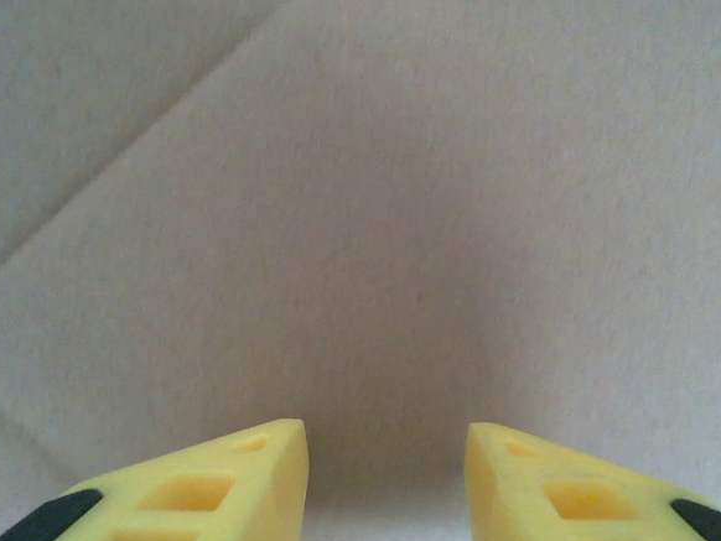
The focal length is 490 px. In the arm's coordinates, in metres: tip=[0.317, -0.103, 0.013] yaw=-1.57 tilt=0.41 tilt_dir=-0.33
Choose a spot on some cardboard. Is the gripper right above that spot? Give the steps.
Cardboard: at (398, 223)
Going straight down, the gripper lands at: (386, 438)
Gap right in the image ~ 0.002 m
Gap up in the image ~ 0.043 m
Image right, in the arm's axes = (cos(yaw), sin(yaw)) = (cos(-1.57), sin(-1.57)) = (0.001, -1.000)
Image up, in the arm's axes = (-sin(yaw), cos(yaw)) = (1.000, 0.001)
Move = gap right * image right + gap up * image up = 0.002 * (0.001, -1.000) + 0.043 * (1.000, 0.001) = (0.043, -0.002) m
New position = tip + move = (0.317, -0.103) + (0.043, -0.002) = (0.360, -0.105) m
Distance to move = sqrt(0.043**2 + (-0.002)**2) = 0.043 m
Lined up (within 0.02 m)? 0.043 >= 0.02, so no
